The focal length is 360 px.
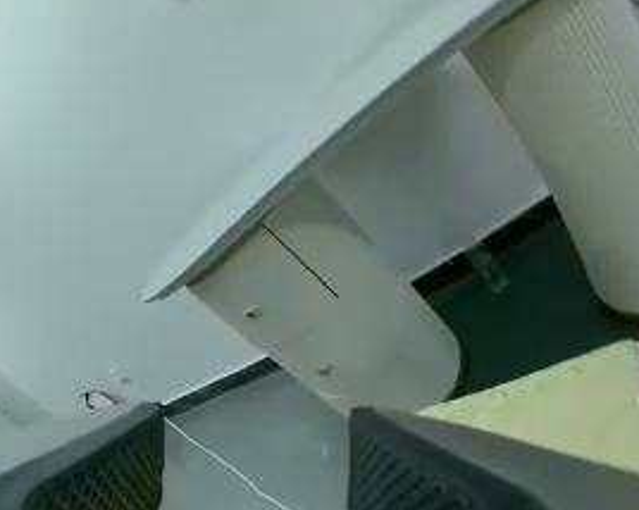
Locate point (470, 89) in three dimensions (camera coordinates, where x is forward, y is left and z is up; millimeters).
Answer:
(870, -401, 418)

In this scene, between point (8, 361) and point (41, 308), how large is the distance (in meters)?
0.845

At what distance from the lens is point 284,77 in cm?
87.8

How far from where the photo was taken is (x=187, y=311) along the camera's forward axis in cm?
137.0

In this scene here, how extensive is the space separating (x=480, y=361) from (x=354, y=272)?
466 mm

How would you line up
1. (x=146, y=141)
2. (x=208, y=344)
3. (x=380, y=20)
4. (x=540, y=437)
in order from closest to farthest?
(x=540, y=437) → (x=380, y=20) → (x=146, y=141) → (x=208, y=344)

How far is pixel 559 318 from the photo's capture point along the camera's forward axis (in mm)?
844

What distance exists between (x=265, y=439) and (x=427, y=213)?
3.211 feet

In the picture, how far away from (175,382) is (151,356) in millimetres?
197

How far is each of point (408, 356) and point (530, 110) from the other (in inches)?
22.02

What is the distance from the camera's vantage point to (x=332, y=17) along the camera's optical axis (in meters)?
0.790

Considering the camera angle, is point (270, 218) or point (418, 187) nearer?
point (270, 218)

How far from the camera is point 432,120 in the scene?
36.30 inches

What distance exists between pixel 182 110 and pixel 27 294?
4.182ft

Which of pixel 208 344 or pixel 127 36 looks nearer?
pixel 127 36

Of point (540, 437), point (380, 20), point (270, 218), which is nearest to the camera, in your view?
point (540, 437)

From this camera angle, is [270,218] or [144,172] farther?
[144,172]

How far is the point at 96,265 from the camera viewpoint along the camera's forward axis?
127.0 centimetres

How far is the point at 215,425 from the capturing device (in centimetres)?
151.5

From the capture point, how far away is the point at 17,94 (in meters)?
0.895

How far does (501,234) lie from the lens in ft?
3.602

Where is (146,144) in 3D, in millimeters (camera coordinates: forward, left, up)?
(994, 527, 346)

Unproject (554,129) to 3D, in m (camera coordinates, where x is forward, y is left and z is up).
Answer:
(0.523, -0.379, 0.191)
